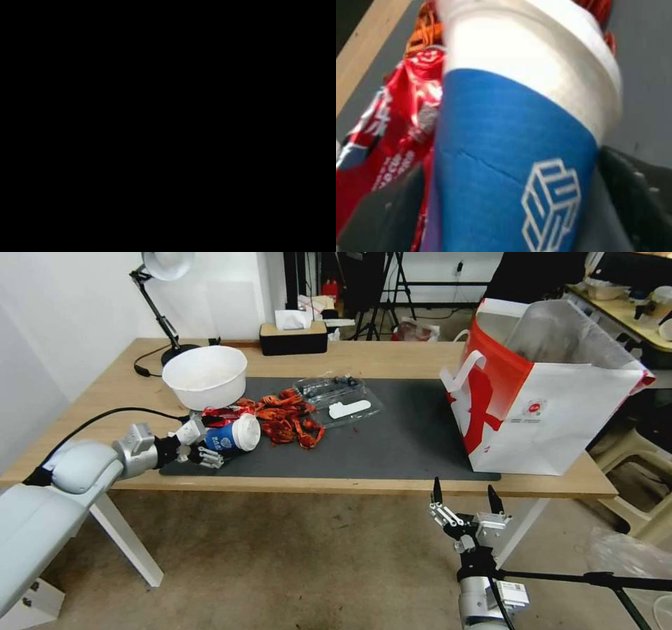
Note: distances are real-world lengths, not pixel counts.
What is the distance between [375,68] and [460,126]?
0.921 ft

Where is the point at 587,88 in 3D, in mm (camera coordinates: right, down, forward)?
(30, -10, 108)

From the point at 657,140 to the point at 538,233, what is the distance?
71 mm

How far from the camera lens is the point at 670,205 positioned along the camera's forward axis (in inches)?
3.65

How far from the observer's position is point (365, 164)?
15.0 centimetres

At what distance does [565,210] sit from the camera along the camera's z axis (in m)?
0.112

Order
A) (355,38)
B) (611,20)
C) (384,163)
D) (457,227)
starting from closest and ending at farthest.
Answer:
1. (457,227)
2. (384,163)
3. (611,20)
4. (355,38)

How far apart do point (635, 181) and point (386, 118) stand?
0.125 m

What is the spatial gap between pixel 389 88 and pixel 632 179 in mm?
126

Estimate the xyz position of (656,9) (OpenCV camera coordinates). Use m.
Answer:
(0.090, -0.051, 0.176)

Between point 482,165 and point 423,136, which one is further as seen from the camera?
point 423,136

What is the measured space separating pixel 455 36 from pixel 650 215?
0.087 meters

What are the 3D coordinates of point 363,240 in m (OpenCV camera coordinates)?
(-0.044, 0.027, 0.085)

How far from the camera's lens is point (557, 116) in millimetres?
101

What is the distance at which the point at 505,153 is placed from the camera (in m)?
0.101

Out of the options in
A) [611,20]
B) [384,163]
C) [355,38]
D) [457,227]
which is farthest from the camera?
[355,38]

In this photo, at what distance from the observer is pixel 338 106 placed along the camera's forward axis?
13.63 inches

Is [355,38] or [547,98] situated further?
[355,38]

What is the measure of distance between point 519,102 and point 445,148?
0.034m

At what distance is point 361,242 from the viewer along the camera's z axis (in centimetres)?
8.4

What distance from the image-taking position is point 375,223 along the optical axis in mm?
90

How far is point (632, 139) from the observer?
0.143 m
